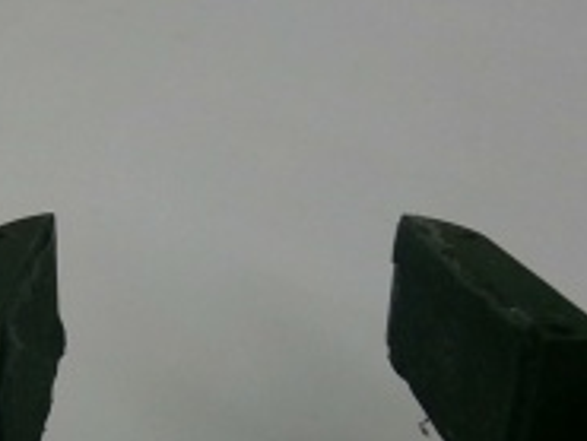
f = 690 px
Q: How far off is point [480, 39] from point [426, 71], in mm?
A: 26 millimeters.
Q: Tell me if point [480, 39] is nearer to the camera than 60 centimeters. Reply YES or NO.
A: YES.
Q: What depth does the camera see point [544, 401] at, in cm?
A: 7.6 centimeters.
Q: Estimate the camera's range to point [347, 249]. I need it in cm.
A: 21.2 centimeters.
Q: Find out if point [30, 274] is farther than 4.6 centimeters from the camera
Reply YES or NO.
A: YES.
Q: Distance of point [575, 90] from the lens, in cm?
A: 25.2 centimeters.
